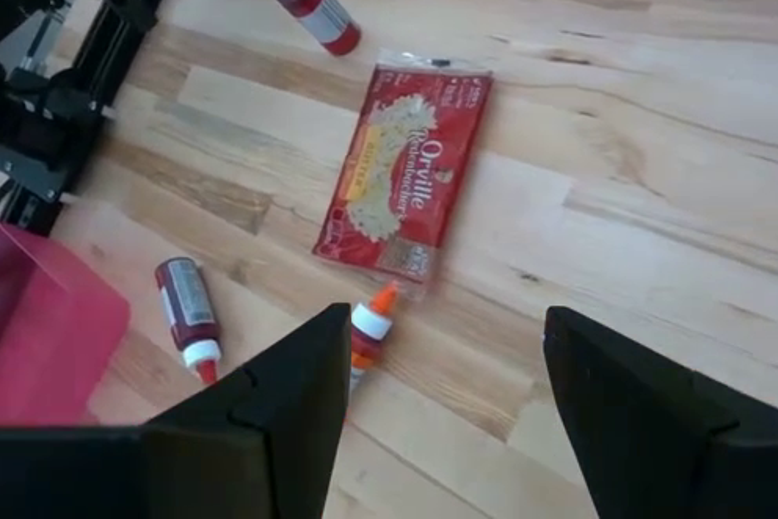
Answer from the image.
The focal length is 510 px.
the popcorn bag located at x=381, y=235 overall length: 172 millimeters
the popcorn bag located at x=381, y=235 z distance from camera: 375 millimeters
